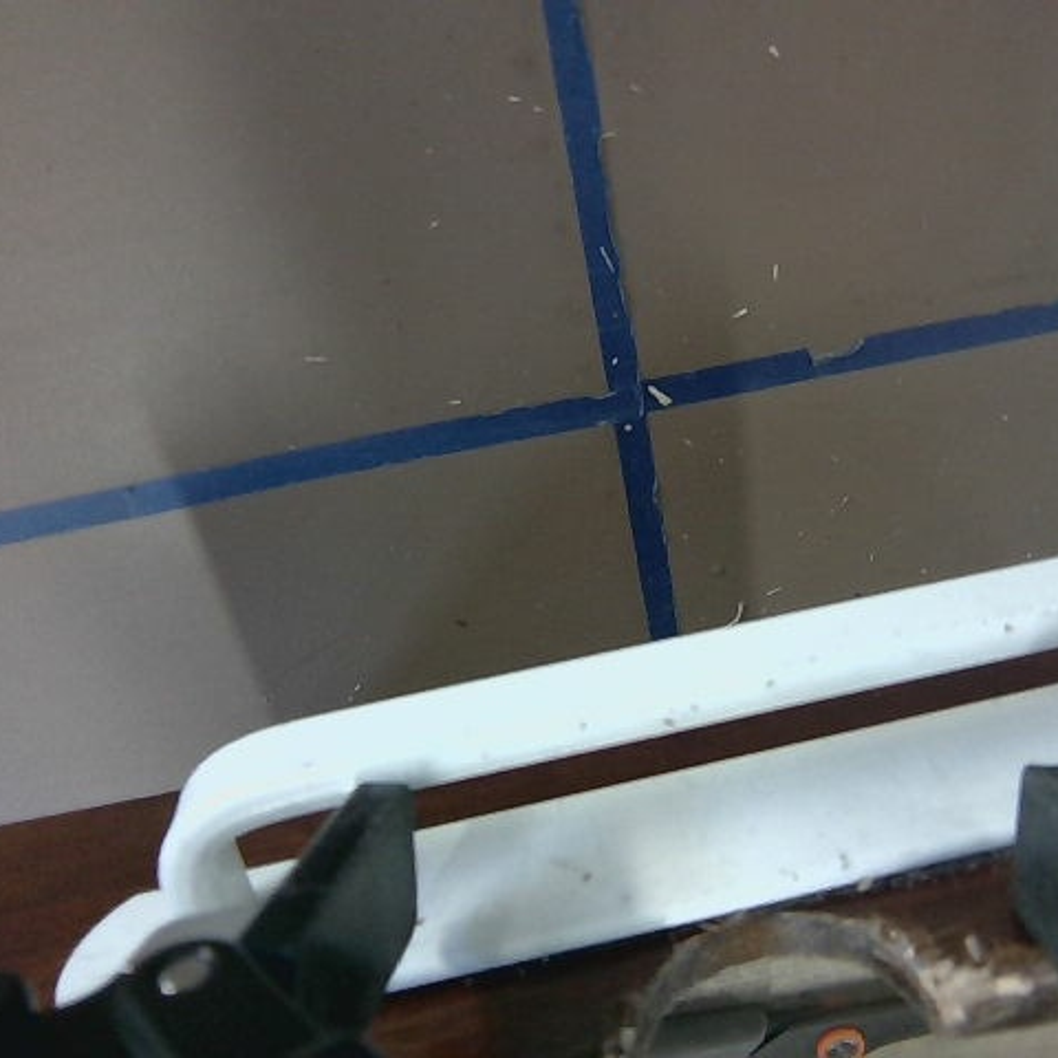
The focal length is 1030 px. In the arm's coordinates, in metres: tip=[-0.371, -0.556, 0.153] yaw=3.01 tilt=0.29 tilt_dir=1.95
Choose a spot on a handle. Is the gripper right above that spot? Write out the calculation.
Handle: pixel (743, 671)
Spot straight below the gripper: (607, 423)
Error right in the image ~ 0.003 m
Error up in the image ~ 0.023 m, after correcting for the viewing angle (in raw pixels, the point is below the landing spot)
Image right, in the arm's axes = (cos(yaw), sin(yaw)) = (cos(3.01), sin(3.01)) = (-0.991, 0.131)
Image up, in the arm's axes = (-sin(yaw), cos(yaw)) = (-0.131, -0.991)
Move = error right * image right + error up * image up = 0.003 * (-0.991, 0.131) + 0.023 * (-0.131, -0.991) = (-0.006, -0.022) m
New position = tip + move = (-0.371, -0.556) + (-0.006, -0.022) = (-0.377, -0.578) m
Length of the move = sqrt((-0.006)**2 + (-0.022)**2) = 0.023 m
Lined up (within 0.02 m)? 0.023 >= 0.02, so no
